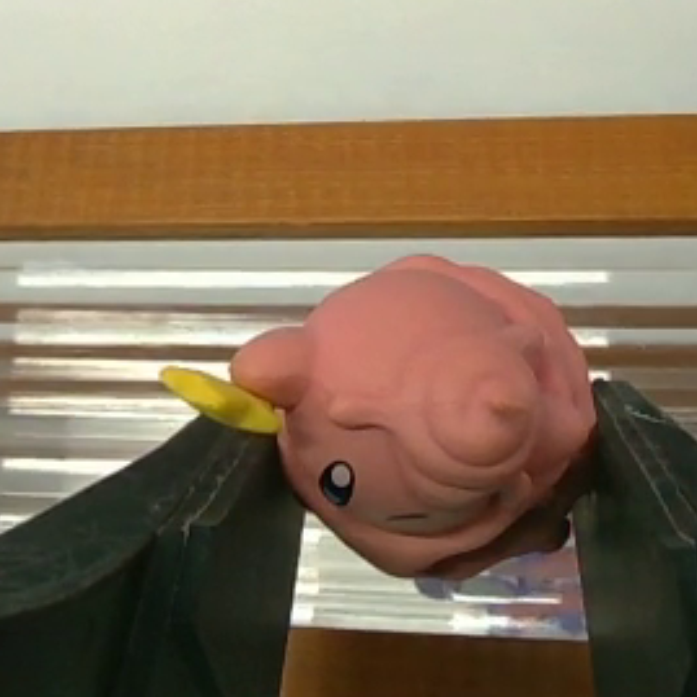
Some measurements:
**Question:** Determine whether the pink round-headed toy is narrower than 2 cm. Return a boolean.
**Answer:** false

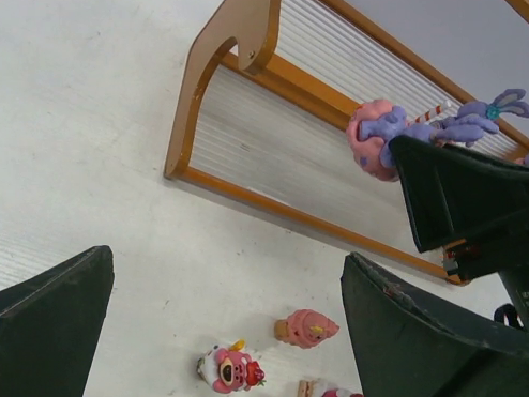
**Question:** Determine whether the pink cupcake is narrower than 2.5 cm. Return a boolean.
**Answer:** false

